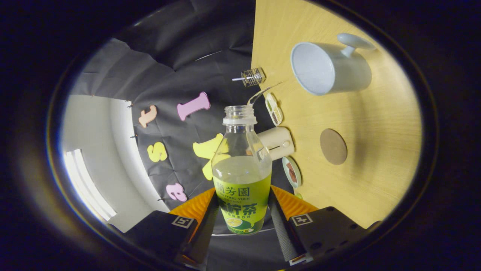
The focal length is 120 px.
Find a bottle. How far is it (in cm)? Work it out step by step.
Pixel: (241, 159)
Edge pixels: (212, 171), (271, 168)
Apparent span = sqrt((271 - 212)^2 + (171 - 168)^2) = 59 px
Actual span ≈ 5.0 cm
Distance = focal length * actual span / apparent span = 120 * 5.0 / 59 = 10.2 cm
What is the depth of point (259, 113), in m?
0.789
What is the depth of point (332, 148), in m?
0.269
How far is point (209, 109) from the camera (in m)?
0.833
